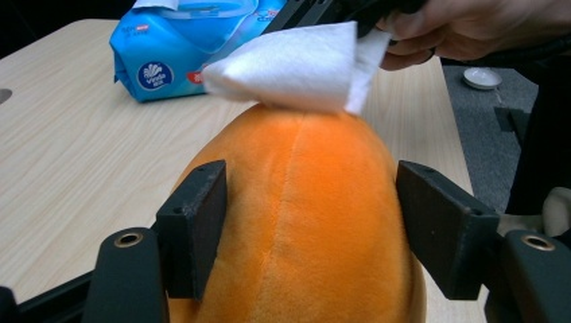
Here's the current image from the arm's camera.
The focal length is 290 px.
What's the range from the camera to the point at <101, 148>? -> around 27.0cm
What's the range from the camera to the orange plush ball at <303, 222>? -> around 7.6cm
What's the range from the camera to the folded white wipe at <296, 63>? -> around 10.4cm
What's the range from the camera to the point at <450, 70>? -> around 149.9cm
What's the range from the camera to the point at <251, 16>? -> around 29.2cm
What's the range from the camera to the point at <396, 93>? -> around 30.8cm
